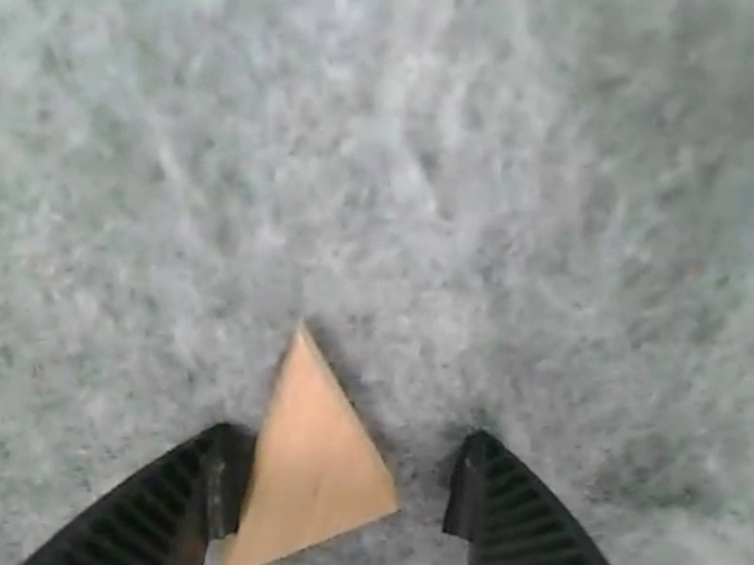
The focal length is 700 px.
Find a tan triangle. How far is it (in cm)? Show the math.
Location: (319, 484)
Edges: (256, 450), (396, 496)
Span in the image = sqrt((396 - 256)^2 + (496 - 450)^2) = 147 px
Physical span: about 2.4 cm
Distance = focal length * physical span / span in the image = 700 * 2.4 / 147 = 11.4 cm
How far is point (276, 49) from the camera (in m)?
0.09
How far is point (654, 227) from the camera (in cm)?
10.2
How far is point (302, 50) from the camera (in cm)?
9.0
